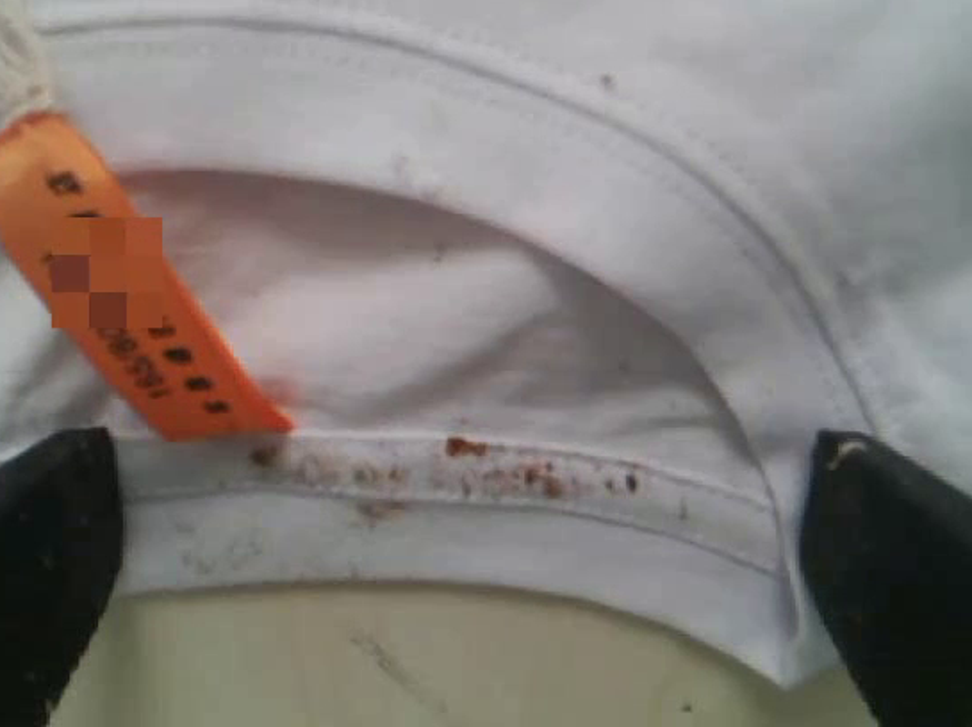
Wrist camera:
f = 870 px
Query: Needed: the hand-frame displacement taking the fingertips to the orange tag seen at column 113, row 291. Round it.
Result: 4 cm to the left, 3 cm up, 1 cm back
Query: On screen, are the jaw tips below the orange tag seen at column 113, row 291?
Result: yes
